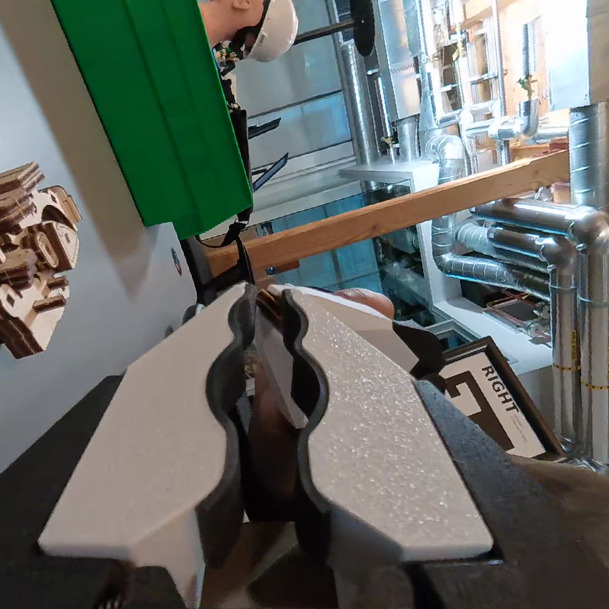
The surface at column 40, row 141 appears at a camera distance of 24 cm.
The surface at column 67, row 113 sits 30 cm from the camera.
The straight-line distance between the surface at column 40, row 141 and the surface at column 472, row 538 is 26 cm.
